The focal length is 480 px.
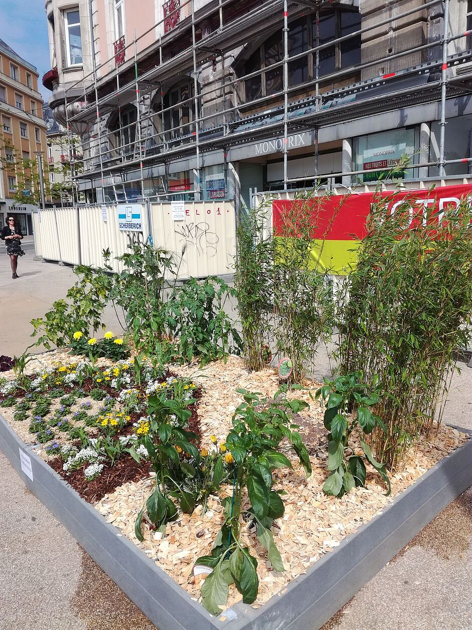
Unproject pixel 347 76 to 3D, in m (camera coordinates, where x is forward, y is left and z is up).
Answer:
(10.57, -2.45, 5.25)

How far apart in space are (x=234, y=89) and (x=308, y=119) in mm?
4408

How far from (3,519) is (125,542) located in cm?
116

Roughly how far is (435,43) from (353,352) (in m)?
6.48

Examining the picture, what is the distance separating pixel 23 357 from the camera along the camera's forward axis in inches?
183

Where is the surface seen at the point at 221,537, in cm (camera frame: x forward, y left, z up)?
(212, 7, -98)

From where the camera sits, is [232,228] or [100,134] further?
[100,134]

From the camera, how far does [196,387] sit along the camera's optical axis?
4.17m

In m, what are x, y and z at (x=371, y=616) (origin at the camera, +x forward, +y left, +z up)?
(2.22, -0.62, -1.39)

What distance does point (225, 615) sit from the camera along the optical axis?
1.85m

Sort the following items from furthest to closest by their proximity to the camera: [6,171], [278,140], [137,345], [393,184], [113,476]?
[6,171] > [278,140] > [393,184] > [137,345] > [113,476]

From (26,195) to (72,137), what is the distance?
61.2 feet

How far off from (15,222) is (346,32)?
1029 centimetres

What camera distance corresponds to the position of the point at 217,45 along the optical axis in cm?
1305

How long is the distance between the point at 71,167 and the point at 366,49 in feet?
55.3

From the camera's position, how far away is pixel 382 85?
30.1 feet

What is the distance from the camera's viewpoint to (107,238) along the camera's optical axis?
13.1 m

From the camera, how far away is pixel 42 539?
2.78 meters

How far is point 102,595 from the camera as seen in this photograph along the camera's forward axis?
2.37 m

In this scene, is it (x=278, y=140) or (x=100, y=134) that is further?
(x=100, y=134)

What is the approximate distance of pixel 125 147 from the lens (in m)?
20.5

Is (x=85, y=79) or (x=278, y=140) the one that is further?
(x=85, y=79)

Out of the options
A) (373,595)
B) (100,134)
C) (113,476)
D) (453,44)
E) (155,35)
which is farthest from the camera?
(100,134)
